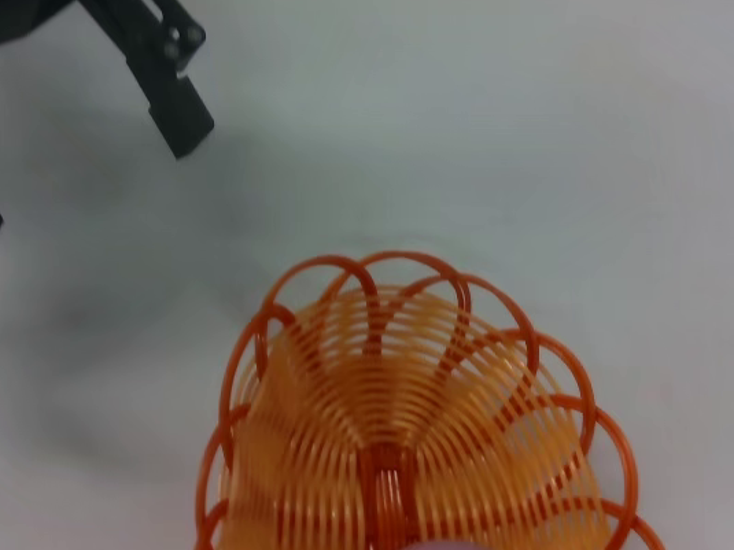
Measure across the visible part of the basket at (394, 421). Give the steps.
Actual size ≈ 11.4 cm
Edges: (220, 419), (611, 419)
Size in the image = 611 - 220 = 391 px
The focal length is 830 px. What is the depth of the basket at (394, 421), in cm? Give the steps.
Depth = focal length × actual size / size in the image = 830 × 11.4 / 391 = 24.2 cm
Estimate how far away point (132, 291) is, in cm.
28.9
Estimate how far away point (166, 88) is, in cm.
24.8
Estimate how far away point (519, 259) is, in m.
0.32
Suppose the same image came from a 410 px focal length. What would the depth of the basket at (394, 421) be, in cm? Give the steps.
Depth = focal length × actual size / size in the image = 410 × 11.4 / 391 = 12.0 cm
